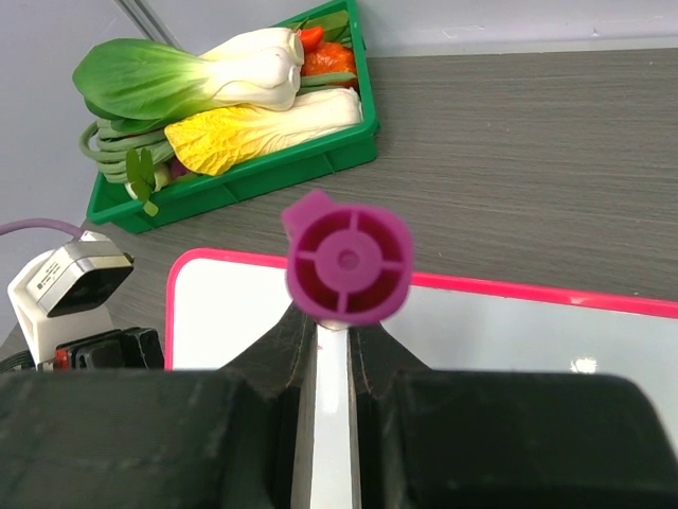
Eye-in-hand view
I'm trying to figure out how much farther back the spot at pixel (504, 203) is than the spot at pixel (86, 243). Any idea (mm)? 141 millimeters
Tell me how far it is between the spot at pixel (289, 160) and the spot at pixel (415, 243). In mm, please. 155 millimeters
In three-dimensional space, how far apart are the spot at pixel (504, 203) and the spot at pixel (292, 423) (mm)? 369 millimeters
